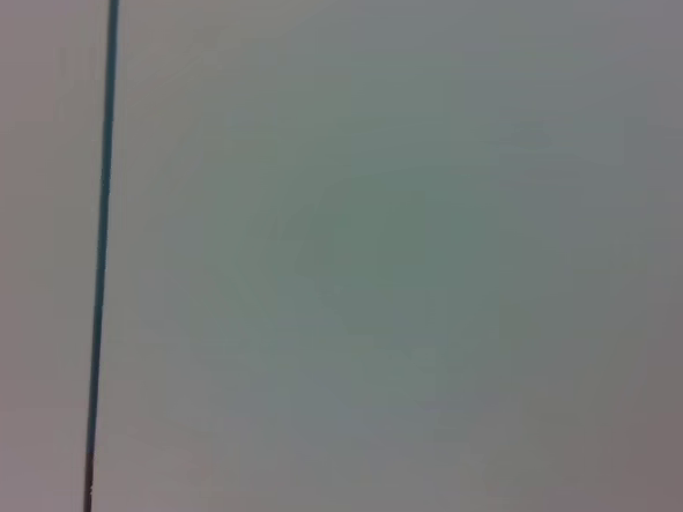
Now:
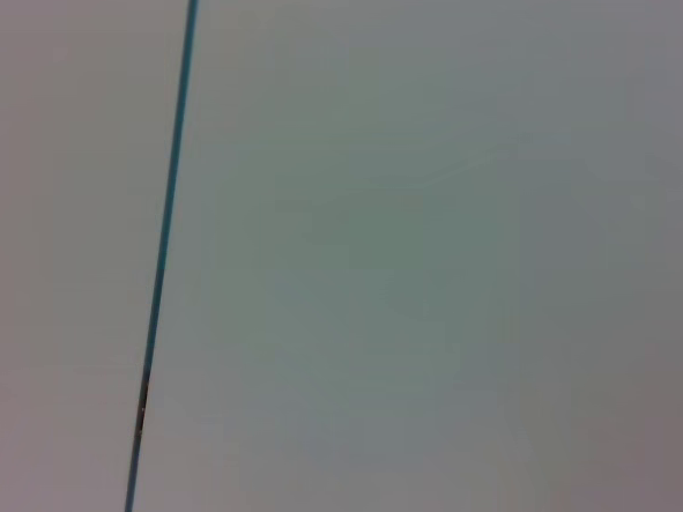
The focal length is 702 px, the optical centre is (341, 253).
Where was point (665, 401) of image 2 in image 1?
[623, 431]
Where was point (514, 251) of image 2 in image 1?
[460, 293]
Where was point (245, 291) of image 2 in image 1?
[188, 357]
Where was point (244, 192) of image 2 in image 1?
[178, 256]
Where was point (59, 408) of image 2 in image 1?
[2, 495]
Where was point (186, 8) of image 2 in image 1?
[103, 76]
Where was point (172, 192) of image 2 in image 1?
[103, 262]
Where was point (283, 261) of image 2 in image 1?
[225, 323]
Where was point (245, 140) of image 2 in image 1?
[175, 203]
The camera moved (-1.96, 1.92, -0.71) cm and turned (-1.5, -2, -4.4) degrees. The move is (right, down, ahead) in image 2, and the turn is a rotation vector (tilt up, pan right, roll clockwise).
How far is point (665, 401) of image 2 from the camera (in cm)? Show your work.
Same point in image 1: (623, 431)
Lens distortion: small
Corrected for the turn = (623, 431) rotated by (1.5, 2, 4.4) degrees = (636, 436)
Disparity in y = 436 - 401 = 35 px
Pixels from centre = 436 - 253 = 183 px
Depth = (focal length · move down - pixels from centre · move ahead) / disparity = (702 · 1.92 - 183 · (-0.71)) / 35 = (1347.84 - (-129.93)) / 35 = 1477.77 / 35 = 42.2 cm
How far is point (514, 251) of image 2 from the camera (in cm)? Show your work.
Same point in image 1: (460, 293)
Lens distortion: small
Corrected for the turn = (460, 293) rotated by (1.5, 2, 4.4) degrees = (482, 285)
Disparity in y = 285 - 251 = 34 px
Pixels from centre = 285 - 253 = 32 px
Depth = (focal length · move down - pixels from centre · move ahead) / disparity = (702 · 1.92 - 32 · (-0.71)) / 34 = (1347.84 - (-22.72)) / 34 = 1370.56 / 34 = 40.3 cm
